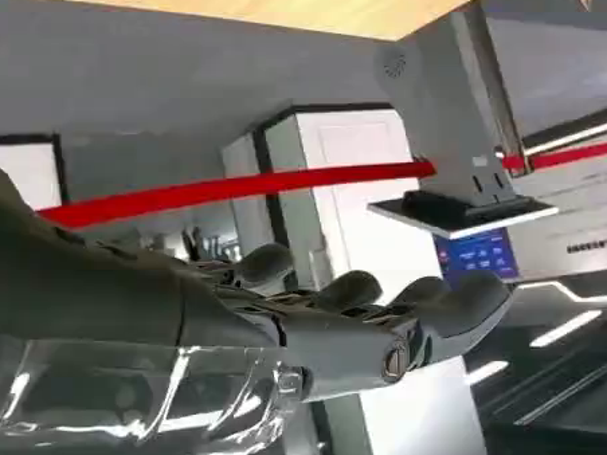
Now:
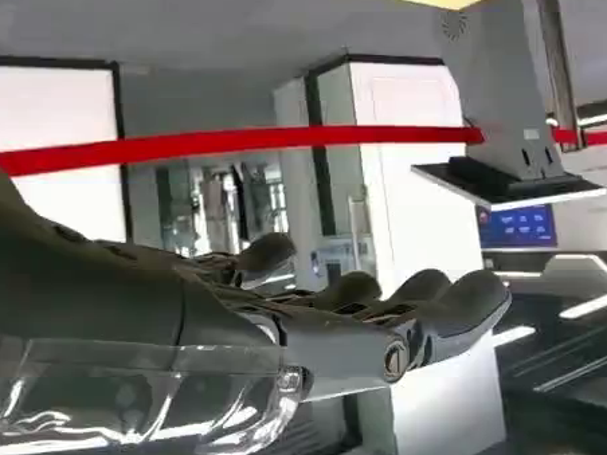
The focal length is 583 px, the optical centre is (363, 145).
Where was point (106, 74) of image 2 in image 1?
[48, 147]
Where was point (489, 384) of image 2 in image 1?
[469, 424]
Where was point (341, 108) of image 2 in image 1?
[291, 158]
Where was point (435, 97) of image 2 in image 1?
[384, 139]
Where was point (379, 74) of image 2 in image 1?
[326, 122]
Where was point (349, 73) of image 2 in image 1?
[296, 123]
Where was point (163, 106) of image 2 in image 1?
[108, 176]
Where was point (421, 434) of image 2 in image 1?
out of view
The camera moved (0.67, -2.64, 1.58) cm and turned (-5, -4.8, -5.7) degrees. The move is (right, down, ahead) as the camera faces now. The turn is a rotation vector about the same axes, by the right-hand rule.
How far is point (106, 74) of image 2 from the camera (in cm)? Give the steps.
Match in image 1: (48, 147)
Lens distortion: small
With the camera's turn undone = (48, 147) rotated by (5, 4.8, 5.7) degrees = (111, 69)
Parallax in x = 111 - 106 = 5 px, too small to triangulate
Estimated depth ≈ 340.3 cm
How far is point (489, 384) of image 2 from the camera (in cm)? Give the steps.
Match in image 1: (469, 424)
Lens distortion: small
With the camera's turn undone = (469, 424) rotated by (5, 4.8, 5.7) degrees = (490, 379)
Parallax in y = 379 - 384 = -5 px, too small to triangulate
Estimated depth ≈ 395.9 cm
